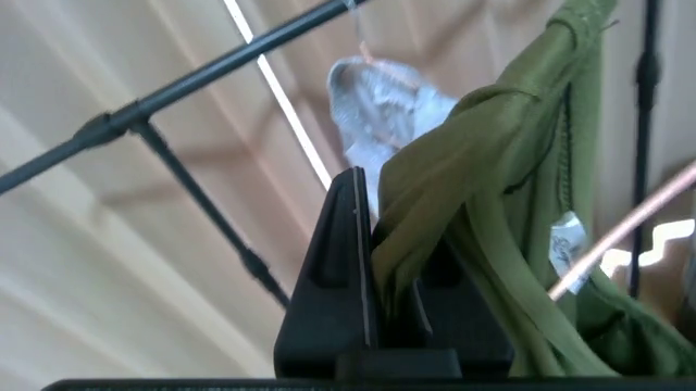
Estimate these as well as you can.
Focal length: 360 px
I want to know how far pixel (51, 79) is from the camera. Approx. 0.528 m
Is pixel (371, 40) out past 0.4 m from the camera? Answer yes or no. Yes
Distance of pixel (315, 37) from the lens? Approx. 0.582 m
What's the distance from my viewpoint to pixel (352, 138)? Approx. 0.565 m
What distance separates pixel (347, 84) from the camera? Approx. 0.546 m
